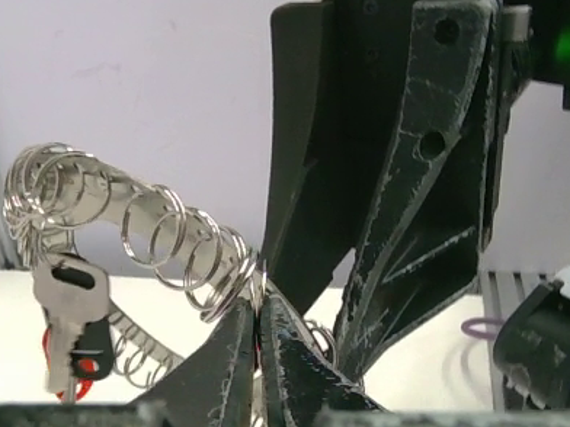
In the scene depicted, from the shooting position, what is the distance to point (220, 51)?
2.283 ft

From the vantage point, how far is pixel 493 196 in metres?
0.206

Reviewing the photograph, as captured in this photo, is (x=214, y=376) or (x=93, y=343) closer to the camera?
(x=214, y=376)

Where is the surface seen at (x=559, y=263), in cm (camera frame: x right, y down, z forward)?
(34.1, 6.3, 71.9)

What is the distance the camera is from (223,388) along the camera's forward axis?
3.36 inches

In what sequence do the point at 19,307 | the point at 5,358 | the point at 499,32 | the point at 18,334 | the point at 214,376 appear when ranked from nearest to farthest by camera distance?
the point at 214,376
the point at 499,32
the point at 5,358
the point at 18,334
the point at 19,307

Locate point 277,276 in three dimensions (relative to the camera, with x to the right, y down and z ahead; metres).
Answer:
(-0.003, 0.021, 0.187)

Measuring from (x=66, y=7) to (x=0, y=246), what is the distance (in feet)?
1.317

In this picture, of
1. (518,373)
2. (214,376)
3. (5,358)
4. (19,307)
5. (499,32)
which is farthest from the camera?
(19,307)

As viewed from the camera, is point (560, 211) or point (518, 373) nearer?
point (518, 373)

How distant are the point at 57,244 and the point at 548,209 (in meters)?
0.649

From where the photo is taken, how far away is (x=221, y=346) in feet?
0.346

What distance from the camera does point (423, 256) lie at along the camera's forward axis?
196mm

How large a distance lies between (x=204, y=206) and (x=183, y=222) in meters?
0.643

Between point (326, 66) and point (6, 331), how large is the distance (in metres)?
0.655

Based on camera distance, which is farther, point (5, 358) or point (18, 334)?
point (18, 334)

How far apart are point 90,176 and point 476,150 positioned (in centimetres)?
11.9

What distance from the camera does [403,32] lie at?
0.184 m

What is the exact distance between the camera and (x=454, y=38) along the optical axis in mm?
169

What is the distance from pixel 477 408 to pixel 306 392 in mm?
494

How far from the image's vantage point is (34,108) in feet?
2.605

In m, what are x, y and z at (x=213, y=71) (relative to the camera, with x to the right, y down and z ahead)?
(-0.089, -0.174, 0.708)

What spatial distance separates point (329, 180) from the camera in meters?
0.204
